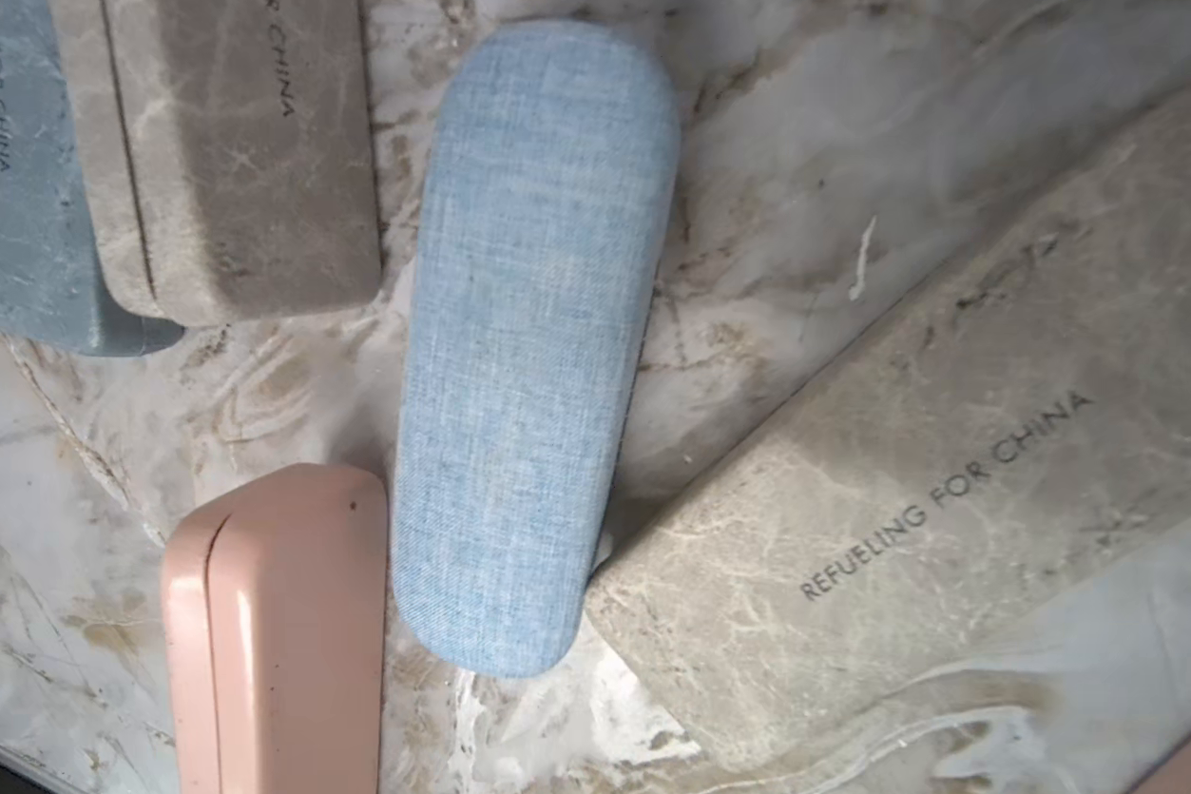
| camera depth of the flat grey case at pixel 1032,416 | 13.0 cm |
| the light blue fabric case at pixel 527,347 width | 5.8 cm |
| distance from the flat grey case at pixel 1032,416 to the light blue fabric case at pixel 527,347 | 10.7 cm |
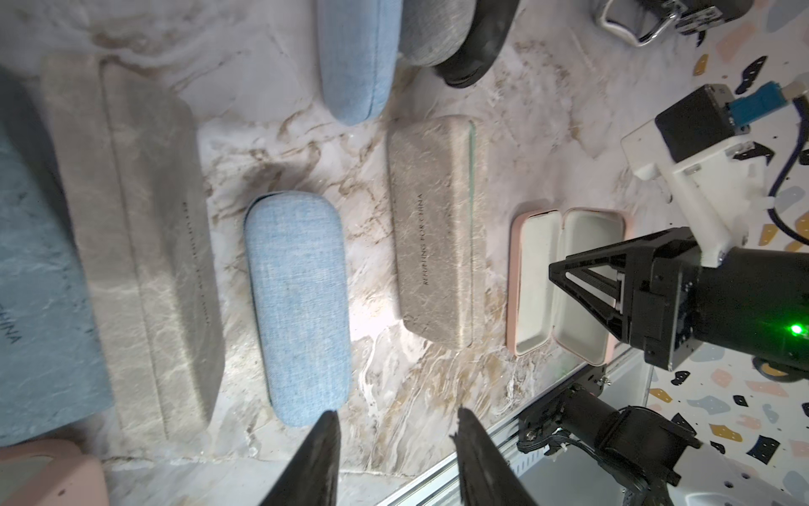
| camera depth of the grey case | 20.6 cm |
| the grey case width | 7.3 cm |
